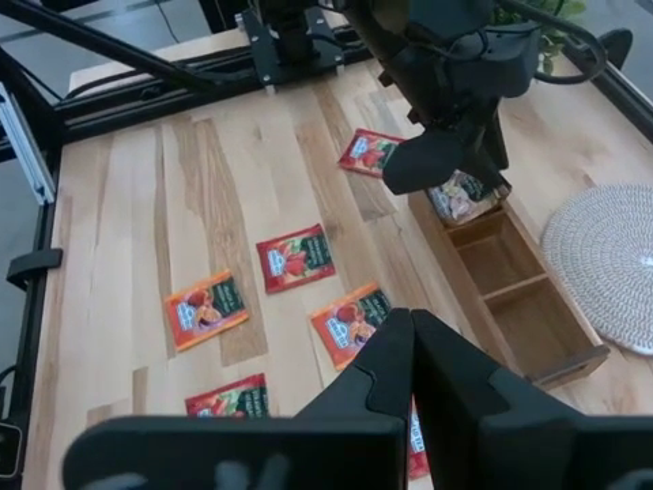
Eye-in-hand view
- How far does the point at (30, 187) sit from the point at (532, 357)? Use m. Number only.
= 0.693
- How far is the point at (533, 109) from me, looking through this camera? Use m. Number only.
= 0.550
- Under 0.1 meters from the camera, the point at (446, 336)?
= Yes.
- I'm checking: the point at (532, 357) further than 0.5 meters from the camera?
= No.
